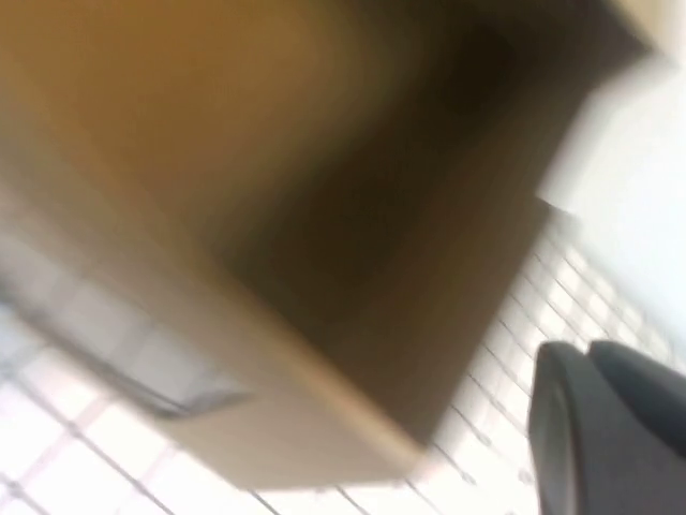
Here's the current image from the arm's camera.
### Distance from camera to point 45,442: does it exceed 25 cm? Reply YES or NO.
YES.

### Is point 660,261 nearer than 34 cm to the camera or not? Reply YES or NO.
NO.

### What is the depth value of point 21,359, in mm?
~356 mm.

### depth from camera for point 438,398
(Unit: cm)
~18.4 cm.

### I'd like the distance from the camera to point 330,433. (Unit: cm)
~17.4 cm.

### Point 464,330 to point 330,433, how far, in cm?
~5.7 cm.

